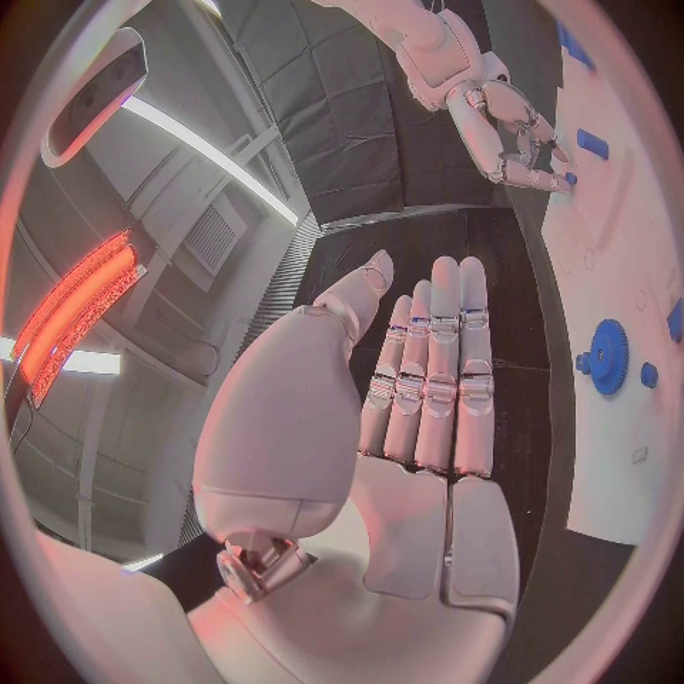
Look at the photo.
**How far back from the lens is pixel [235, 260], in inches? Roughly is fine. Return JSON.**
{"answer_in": 70}

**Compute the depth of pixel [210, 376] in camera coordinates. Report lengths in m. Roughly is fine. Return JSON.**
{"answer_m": 1.63}

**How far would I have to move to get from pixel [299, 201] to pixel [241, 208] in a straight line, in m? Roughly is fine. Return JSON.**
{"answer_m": 0.69}

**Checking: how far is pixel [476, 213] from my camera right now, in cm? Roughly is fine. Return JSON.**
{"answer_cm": 93}

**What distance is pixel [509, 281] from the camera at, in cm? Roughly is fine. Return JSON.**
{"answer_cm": 72}

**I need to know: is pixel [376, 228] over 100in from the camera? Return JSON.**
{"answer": false}

